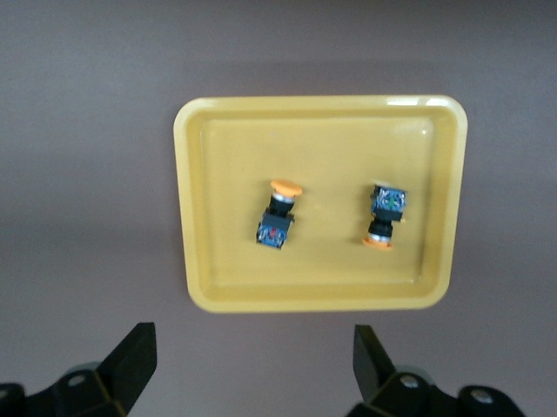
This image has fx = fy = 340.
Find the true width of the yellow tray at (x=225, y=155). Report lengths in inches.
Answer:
around 13.3 in
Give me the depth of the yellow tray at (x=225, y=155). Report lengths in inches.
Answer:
around 16.3 in
